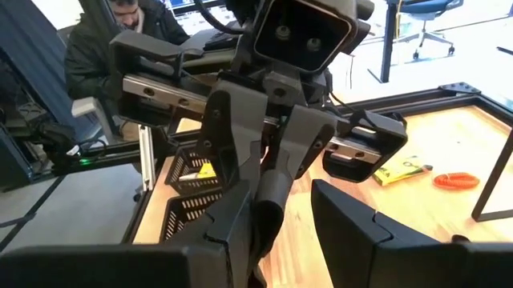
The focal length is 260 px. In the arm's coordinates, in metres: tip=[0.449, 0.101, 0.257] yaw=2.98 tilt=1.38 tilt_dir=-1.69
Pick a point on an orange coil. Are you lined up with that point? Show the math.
Orange coil: pixel (454, 181)
Spot straight below the gripper: below the picture
Error right in the picture: about 0.253 m
Error up in the picture: about 0.238 m
Picture right, in the arm's axes = (cos(yaw), sin(yaw)) = (cos(2.98), sin(2.98)) = (-0.987, 0.161)
Picture up, in the arm's axes = (-sin(yaw), cos(yaw)) = (-0.161, -0.987)
Move = error right * picture right + error up * picture up = 0.253 * (-0.987, 0.161) + 0.238 * (-0.161, -0.987) = (-0.288, -0.194) m
Goal = tip + move = (0.449, 0.101) + (-0.288, -0.194) = (0.161, -0.093) m
Distance to move = sqrt((-0.288)^2 + (-0.194)^2) = 0.347 m
Lined up (within 0.02 m)? 0.347 >= 0.02, so no
